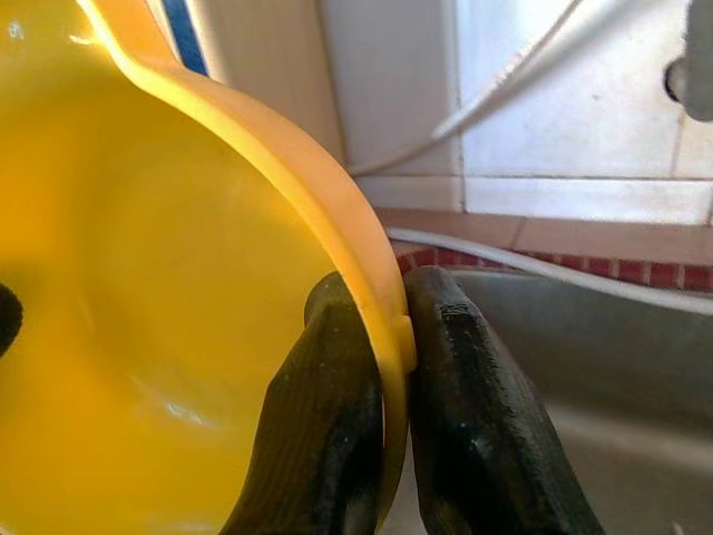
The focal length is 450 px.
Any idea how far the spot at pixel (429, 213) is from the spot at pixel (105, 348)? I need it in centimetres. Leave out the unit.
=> 34.2
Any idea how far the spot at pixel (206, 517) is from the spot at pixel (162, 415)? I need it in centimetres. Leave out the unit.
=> 3.5
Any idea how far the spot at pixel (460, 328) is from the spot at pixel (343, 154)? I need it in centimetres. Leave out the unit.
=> 39.6
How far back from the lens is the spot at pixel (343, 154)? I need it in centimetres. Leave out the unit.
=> 44.5
